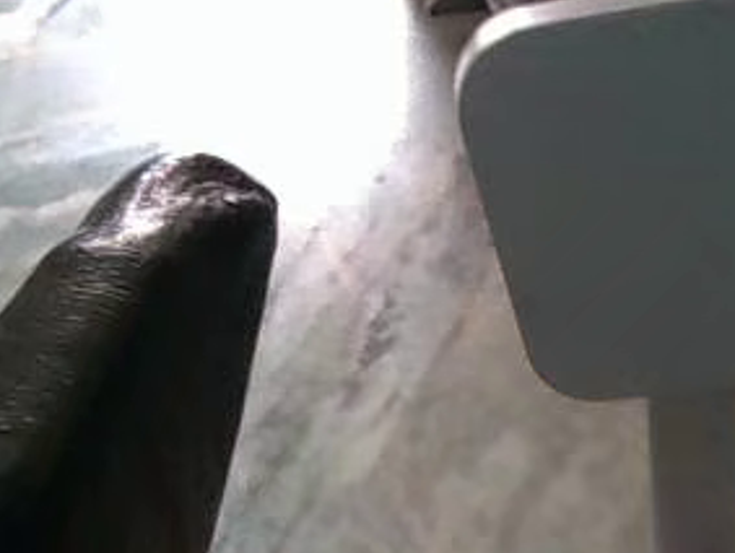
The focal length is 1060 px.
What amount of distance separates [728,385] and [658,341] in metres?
0.04

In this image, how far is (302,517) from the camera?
1076mm

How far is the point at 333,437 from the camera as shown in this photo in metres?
1.14

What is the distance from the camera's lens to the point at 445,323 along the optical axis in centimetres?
122.7

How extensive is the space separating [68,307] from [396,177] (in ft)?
4.47

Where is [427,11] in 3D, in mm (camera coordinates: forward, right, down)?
(1755, 95, -428)

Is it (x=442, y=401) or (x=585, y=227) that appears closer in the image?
(x=585, y=227)

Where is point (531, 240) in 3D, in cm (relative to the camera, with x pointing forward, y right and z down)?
(46.7, 7.0, -1.5)

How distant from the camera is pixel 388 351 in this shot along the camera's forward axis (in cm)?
121.0

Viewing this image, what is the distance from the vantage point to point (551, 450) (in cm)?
107.4

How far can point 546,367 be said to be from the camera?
0.50 m

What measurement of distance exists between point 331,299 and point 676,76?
88.3cm

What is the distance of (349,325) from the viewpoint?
1.25 meters

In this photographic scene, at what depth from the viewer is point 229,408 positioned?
0.325 feet

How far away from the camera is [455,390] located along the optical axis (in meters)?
1.15

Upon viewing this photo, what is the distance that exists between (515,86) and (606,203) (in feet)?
0.21

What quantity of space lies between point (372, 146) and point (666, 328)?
1.04 meters

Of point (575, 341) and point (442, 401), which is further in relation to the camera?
point (442, 401)

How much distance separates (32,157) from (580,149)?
1.30m

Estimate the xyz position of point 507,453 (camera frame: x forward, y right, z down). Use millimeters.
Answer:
(1081, 138, 171)
